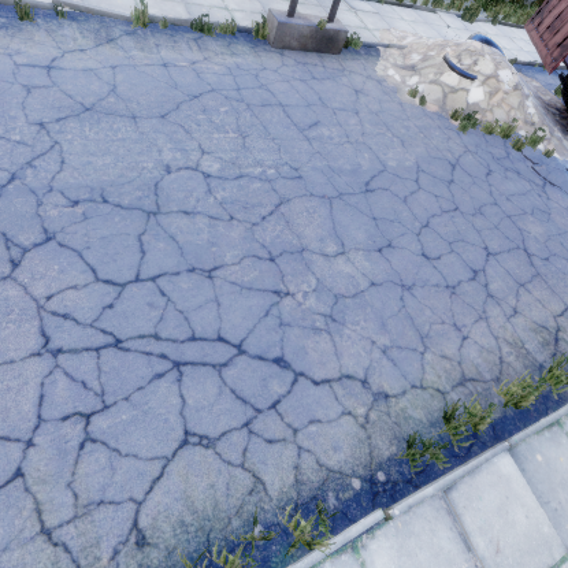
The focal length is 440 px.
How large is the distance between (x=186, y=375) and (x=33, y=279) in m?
1.82

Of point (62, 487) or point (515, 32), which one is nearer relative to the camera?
point (62, 487)

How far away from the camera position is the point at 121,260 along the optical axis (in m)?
5.04

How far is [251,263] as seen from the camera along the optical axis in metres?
5.45

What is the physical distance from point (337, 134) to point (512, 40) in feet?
38.3

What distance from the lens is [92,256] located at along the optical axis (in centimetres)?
498

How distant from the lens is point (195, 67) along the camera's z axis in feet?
25.1

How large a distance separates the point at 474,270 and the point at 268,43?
646 centimetres

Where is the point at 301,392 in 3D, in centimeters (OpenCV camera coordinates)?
(21, 107, 468)

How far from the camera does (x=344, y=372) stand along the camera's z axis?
16.1 ft

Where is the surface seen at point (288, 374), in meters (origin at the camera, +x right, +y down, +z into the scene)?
(0.07, 0.91, 4.75)

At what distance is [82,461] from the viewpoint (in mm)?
3918

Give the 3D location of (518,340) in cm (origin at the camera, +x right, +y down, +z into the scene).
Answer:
(321, 75, 583)

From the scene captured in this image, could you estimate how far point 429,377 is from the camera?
5.15 metres

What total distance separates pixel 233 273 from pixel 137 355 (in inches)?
54.9

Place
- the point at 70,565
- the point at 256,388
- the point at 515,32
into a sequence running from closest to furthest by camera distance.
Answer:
the point at 70,565, the point at 256,388, the point at 515,32

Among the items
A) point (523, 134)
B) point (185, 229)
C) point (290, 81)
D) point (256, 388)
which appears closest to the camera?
point (256, 388)

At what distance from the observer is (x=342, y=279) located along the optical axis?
223 inches

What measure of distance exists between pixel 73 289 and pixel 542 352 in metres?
5.81

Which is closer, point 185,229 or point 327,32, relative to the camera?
point 185,229

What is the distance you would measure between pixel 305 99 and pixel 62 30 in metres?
4.26

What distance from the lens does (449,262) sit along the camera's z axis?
6389mm

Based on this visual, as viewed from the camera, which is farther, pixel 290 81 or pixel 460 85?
pixel 460 85
